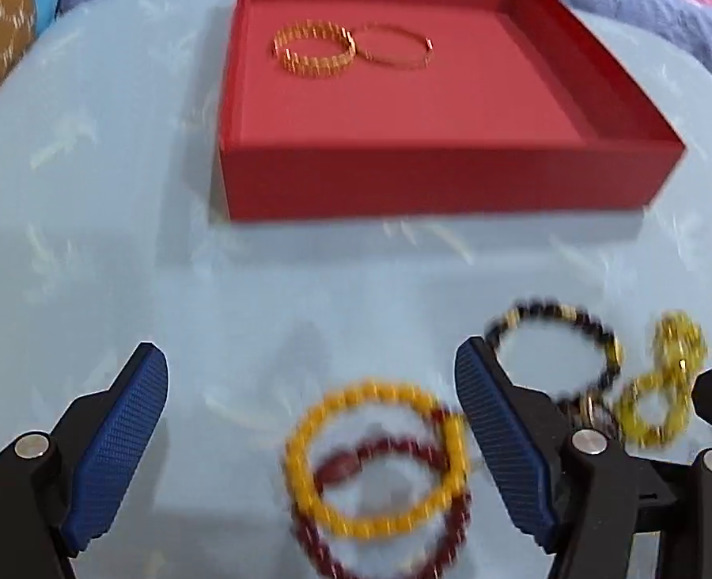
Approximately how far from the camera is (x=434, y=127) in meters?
0.27

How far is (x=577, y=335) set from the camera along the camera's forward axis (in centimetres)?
20.8

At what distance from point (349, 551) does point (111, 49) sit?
0.34m

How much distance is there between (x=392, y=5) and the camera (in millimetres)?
353

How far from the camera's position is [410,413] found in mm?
183

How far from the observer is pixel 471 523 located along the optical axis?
0.16 m

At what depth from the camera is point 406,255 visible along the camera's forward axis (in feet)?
0.72

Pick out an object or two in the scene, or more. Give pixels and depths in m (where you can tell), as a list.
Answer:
- black bead bracelet (553, 343)
- table (54, 256): 0.197 m
- gold chain bracelet (660, 382)
- red tray (434, 177): 0.205 m
- yellow bead bracelet (375, 462)

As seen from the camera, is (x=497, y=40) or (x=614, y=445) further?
(x=497, y=40)

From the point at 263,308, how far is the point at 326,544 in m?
0.10

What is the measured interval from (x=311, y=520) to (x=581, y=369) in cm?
12.9

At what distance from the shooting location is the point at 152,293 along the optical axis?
0.641 ft

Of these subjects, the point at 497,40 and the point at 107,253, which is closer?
the point at 107,253

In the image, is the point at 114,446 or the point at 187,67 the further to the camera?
the point at 187,67

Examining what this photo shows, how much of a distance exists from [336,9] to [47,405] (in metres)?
0.34

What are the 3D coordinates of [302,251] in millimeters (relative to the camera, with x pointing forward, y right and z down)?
(216, -24, -17)

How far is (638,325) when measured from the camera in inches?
8.40

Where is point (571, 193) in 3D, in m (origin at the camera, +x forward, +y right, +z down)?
(0.228, 0.111, -0.045)
